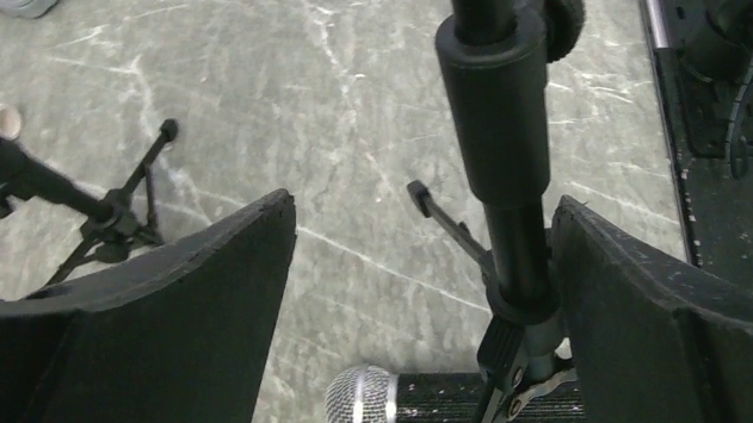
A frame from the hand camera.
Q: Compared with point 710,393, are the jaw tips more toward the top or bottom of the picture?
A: Top
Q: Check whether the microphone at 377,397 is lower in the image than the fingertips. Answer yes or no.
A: Yes
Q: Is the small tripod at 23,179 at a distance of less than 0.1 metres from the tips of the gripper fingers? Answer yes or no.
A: No
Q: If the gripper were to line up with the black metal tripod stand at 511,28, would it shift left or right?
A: right
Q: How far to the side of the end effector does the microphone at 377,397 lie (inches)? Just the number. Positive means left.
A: 1.5
